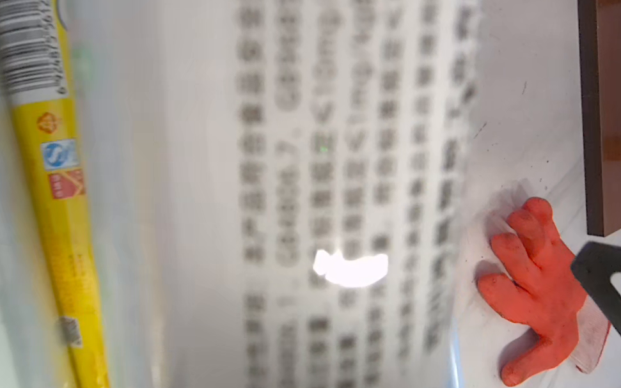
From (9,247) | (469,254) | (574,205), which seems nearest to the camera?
(9,247)

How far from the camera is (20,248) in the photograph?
0.428 ft

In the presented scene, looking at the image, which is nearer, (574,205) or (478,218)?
(478,218)

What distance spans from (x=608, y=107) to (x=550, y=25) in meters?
0.109

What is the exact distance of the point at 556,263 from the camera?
386 mm

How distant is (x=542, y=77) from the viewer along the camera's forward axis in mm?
392

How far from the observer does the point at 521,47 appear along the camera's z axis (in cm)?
37.0

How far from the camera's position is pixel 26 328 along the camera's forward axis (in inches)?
5.20

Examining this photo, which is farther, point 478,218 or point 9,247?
point 478,218

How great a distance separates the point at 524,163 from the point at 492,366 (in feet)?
0.530

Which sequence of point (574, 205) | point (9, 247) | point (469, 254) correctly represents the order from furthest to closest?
point (574, 205)
point (469, 254)
point (9, 247)

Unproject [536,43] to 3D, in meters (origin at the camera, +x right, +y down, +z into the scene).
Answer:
(0.199, -0.125, 0.384)

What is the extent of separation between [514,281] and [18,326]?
35.4 centimetres

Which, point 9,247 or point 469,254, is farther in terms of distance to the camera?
point 469,254

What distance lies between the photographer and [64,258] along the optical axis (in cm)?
14.2

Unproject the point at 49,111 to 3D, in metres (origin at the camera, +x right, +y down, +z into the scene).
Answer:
(-0.085, -0.025, 0.135)

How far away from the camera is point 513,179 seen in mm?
371

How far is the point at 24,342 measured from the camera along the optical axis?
132mm

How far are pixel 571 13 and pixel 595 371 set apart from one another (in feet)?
1.141

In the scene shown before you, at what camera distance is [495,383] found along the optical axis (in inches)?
14.61

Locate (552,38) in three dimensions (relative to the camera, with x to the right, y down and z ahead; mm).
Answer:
(222, -135, 400)

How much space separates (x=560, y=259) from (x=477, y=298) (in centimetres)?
9.9

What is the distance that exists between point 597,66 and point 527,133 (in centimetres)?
11.9
